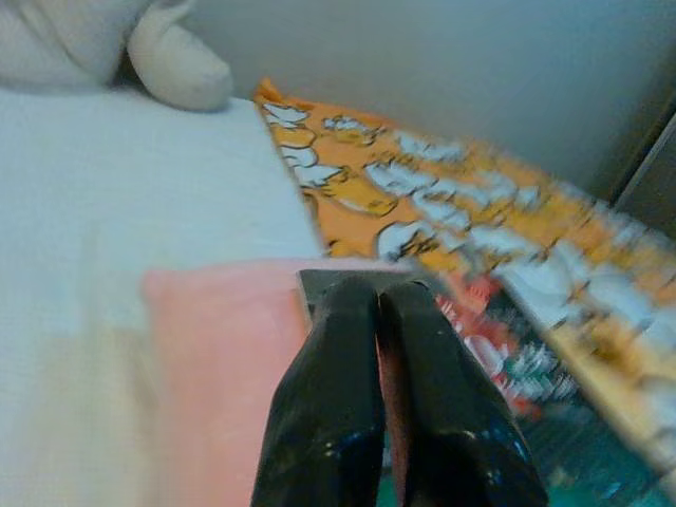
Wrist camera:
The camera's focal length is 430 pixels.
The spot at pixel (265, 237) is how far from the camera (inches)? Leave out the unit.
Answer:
21
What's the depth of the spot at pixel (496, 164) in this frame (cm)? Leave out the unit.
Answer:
113
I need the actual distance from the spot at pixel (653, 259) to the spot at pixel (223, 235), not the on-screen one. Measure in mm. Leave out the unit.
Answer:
791
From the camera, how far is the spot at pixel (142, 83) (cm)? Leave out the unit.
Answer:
87
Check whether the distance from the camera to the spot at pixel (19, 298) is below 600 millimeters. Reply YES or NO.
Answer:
YES
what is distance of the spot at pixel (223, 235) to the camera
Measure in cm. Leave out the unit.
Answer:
51
